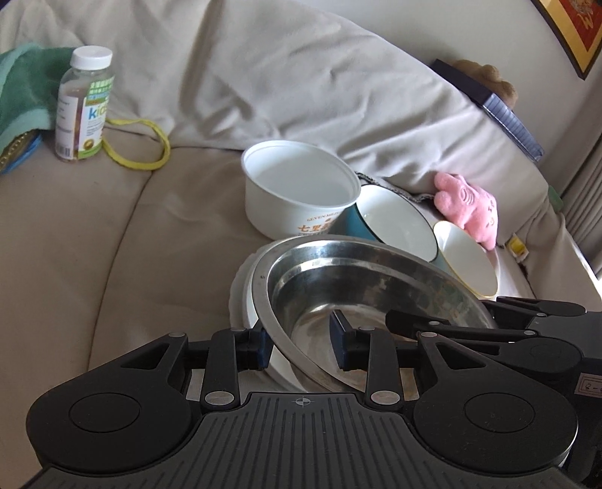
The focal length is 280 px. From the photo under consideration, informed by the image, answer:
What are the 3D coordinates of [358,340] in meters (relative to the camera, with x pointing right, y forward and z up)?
(0.021, 0.101, -0.035)

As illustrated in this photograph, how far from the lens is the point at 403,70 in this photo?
1.410 feet

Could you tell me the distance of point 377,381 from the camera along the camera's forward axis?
2.63 inches

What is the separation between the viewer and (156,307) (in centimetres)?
24.3

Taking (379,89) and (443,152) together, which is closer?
(379,89)

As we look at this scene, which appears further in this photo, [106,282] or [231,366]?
[106,282]

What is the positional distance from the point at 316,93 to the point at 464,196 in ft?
1.330

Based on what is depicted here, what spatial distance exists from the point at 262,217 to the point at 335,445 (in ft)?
0.934

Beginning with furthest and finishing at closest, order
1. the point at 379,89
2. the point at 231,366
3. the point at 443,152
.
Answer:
the point at 443,152 → the point at 379,89 → the point at 231,366

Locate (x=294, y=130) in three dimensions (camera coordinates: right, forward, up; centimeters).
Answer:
(-1.4, 49.4, 21.7)

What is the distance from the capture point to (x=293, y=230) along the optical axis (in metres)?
0.316

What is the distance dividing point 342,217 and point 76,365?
1.127ft

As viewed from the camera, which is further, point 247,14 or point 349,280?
point 247,14

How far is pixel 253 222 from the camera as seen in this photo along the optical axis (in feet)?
1.104

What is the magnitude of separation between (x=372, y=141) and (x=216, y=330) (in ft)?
1.484

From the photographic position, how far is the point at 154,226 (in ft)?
0.992

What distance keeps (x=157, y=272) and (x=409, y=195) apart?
21.74 inches

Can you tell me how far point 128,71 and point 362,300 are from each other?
20.16 inches

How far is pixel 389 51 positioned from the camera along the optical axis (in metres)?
0.405

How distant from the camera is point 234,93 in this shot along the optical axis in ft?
1.405

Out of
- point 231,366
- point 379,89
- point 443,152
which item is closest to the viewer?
point 231,366

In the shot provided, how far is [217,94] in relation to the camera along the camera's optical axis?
42.7 cm

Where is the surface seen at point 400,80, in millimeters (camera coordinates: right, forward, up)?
(185, 443, 316)
